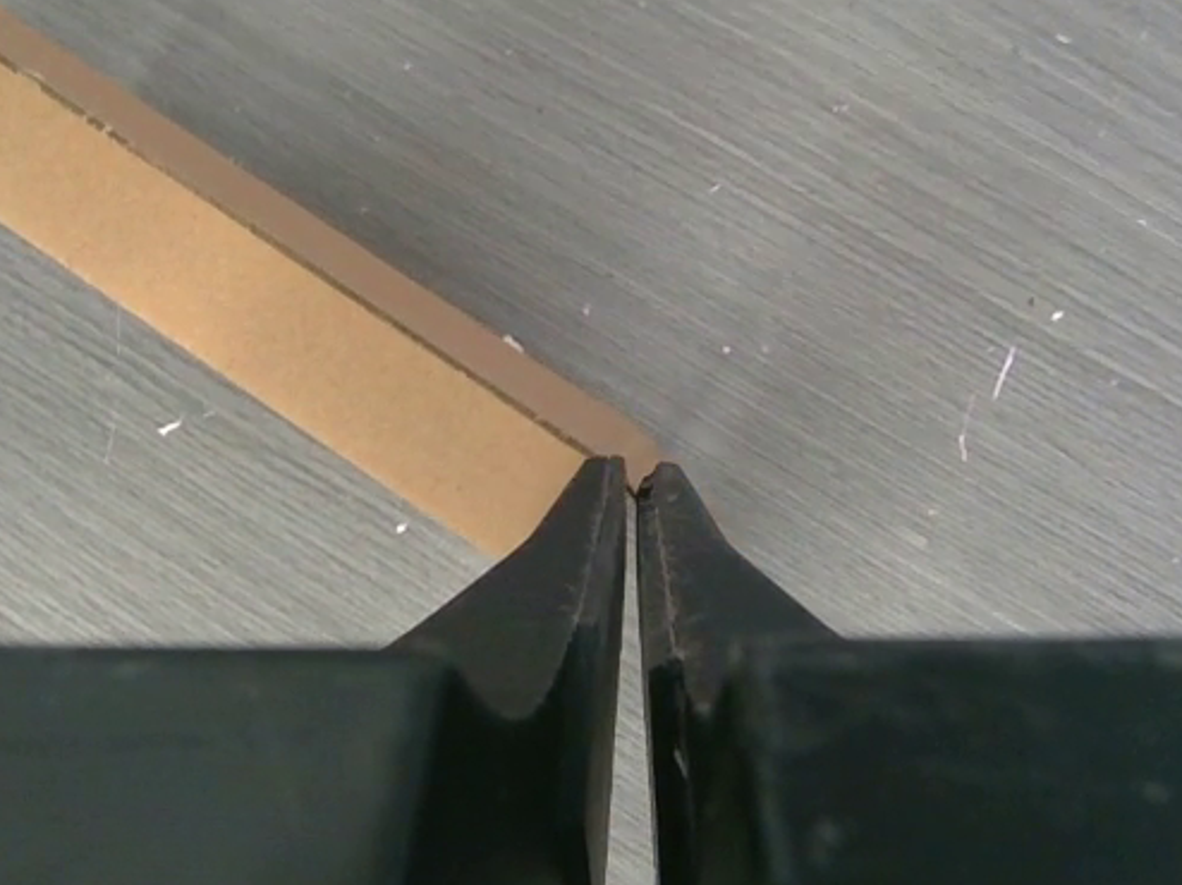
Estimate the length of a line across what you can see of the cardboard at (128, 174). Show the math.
Physical size: about 3.3 cm
Opposite edges: (68, 266), (164, 120)
Size in the image = sqrt((164 - 68)^2 + (266 - 120)^2) = 175 px
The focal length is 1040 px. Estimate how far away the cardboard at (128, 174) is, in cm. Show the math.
Depth = focal length * physical size / size in the image = 1040 * 3.3 / 175 = 19.6 cm
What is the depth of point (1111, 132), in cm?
32.9
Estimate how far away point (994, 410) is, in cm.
31.7
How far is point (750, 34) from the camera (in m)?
0.334
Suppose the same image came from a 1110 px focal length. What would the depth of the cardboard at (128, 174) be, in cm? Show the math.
Depth = focal length * physical size / size in the image = 1110 * 3.3 / 175 = 20.9 cm
